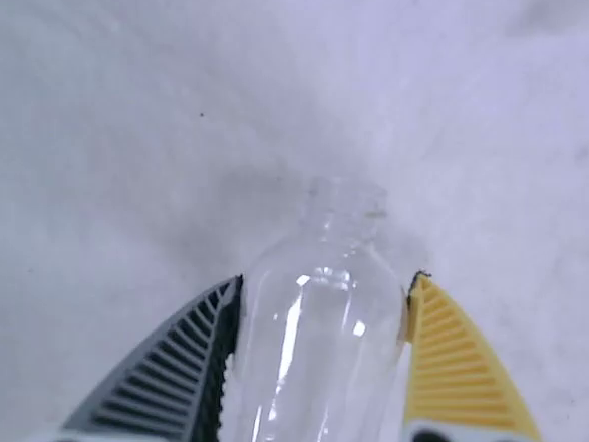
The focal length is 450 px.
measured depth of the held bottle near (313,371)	12 cm
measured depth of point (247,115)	13 cm
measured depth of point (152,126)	13 cm
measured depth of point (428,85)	13 cm
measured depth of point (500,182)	13 cm
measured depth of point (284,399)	12 cm
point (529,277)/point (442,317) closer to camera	point (442,317)
